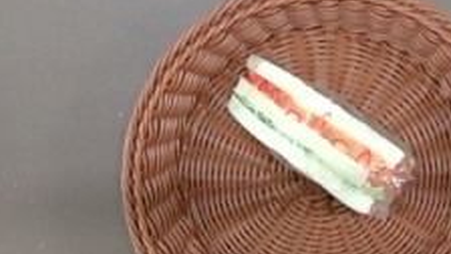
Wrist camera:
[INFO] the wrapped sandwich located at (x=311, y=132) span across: 0.053 m.
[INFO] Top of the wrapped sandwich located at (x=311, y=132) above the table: 0.132 m.
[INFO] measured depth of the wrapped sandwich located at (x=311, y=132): 0.515 m.
